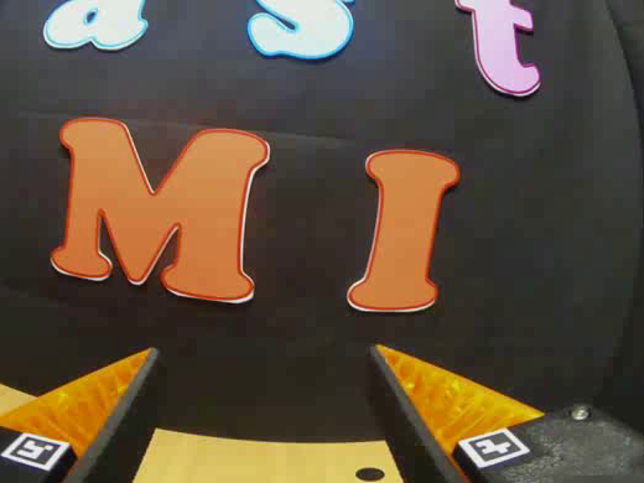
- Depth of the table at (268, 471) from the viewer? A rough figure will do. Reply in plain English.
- In camera coordinates, the table at (268, 471) has a depth of 61 centimetres.
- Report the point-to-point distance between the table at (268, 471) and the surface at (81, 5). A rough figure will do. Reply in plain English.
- Measured in 3D, the distance from the table at (268, 471) to the surface at (81, 5) is 103 centimetres.
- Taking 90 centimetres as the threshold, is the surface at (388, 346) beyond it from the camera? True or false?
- false
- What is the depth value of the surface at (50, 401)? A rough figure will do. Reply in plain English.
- The distance between the lens and the surface at (50, 401) is 9 centimetres.
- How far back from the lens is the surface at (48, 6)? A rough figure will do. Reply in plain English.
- In camera coordinates, the surface at (48, 6) has a depth of 48 centimetres.
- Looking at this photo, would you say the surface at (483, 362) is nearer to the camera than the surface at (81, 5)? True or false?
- false
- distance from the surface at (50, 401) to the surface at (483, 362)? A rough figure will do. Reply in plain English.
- The direct distance between the surface at (50, 401) and the surface at (483, 362) works out to 78 centimetres.
